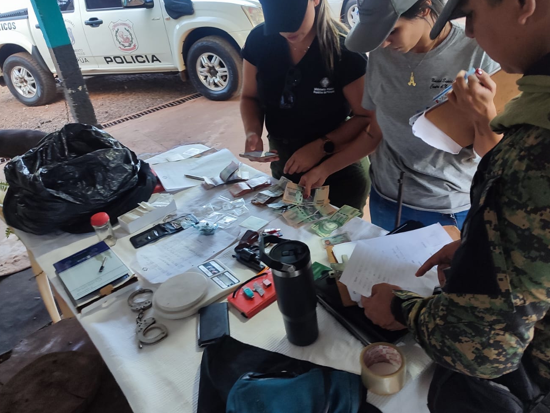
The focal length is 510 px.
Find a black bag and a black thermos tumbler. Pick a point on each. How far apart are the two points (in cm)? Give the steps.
Black bag: pixel (74, 181), depth: about 146.3 cm
Black thermos tumbler: pixel (294, 288), depth: about 89.6 cm
Gap in the image plane: about 65.4 cm
Depth gap = 146.3 - 89.6 = 56.7 cm
Distance = sqrt(gap in the image plane^2 + depth gap^2) = sqrt(65.4^2 + 56.7^2) = 86.6 cm
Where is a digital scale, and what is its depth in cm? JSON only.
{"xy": [193, 290], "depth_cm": 112.3}
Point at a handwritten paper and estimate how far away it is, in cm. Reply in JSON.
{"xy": [395, 260], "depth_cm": 108.8}
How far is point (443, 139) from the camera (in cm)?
119.3
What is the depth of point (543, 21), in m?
0.664
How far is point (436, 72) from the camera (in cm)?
126.8
